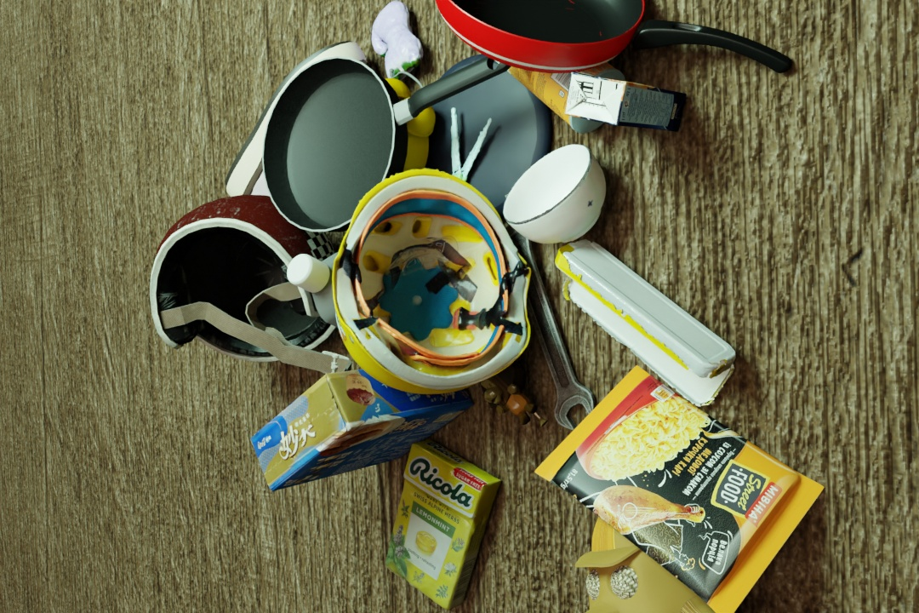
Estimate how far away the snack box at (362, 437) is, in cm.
91.3
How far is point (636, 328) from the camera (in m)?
0.748
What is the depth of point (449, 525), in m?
0.941
